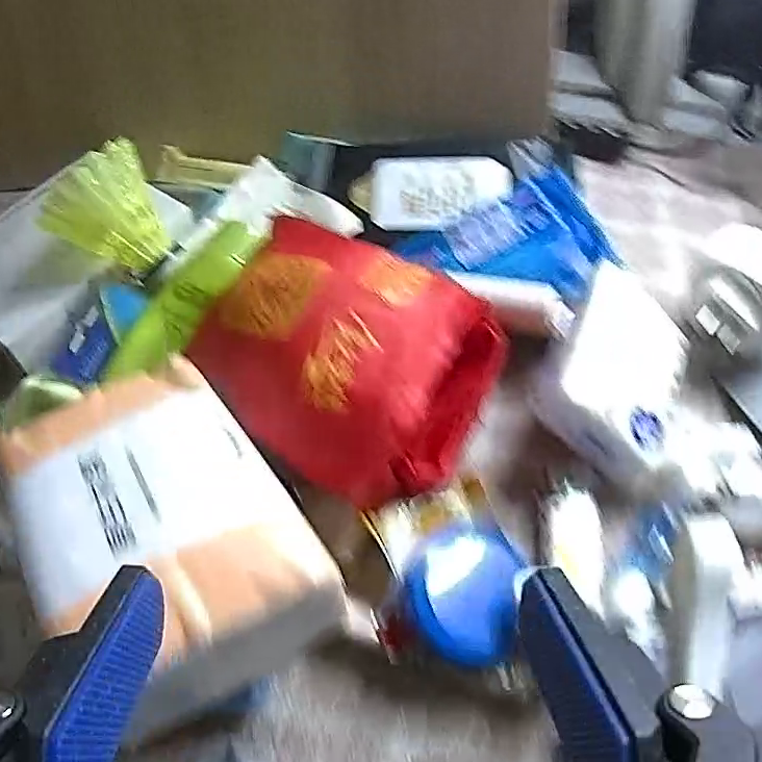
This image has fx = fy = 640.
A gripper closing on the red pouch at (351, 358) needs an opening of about 10.9 centimetres.
